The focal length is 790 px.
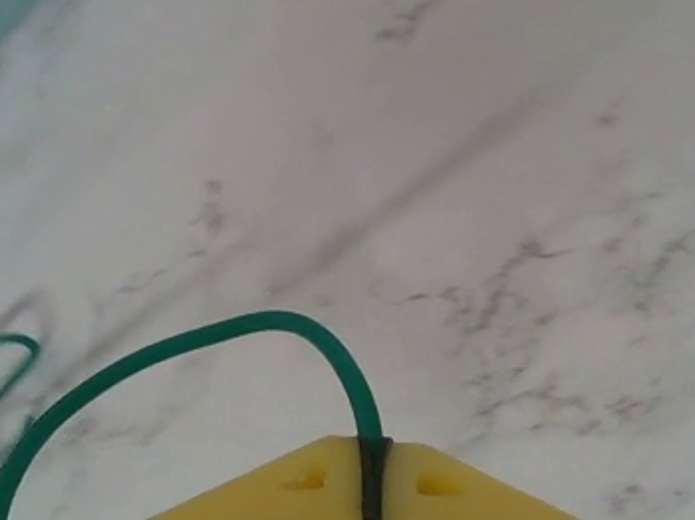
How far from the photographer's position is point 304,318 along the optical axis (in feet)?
0.709

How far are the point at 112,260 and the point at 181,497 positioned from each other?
0.237 ft

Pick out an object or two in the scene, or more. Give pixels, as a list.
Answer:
- green cable [187, 346]

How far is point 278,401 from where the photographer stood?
0.721ft

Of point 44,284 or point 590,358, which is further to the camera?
point 44,284

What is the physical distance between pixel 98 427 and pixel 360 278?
9.7cm

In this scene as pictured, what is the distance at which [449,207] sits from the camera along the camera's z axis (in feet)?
0.657

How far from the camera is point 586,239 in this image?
18.7cm

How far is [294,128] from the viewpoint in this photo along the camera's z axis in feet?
0.711

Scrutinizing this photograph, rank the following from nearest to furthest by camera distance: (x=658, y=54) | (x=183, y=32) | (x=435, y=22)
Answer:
(x=658, y=54), (x=435, y=22), (x=183, y=32)

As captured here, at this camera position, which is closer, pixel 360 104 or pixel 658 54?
pixel 658 54

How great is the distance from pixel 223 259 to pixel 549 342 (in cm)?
9.3

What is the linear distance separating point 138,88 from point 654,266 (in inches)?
6.14

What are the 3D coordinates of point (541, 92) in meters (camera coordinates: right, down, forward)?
(0.048, -0.042, 0.191)

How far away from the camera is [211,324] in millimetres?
228

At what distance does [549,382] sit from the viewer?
192 millimetres

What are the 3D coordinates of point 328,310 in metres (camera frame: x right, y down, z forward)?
(-0.005, 0.013, 0.214)

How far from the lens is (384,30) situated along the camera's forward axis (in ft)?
0.676
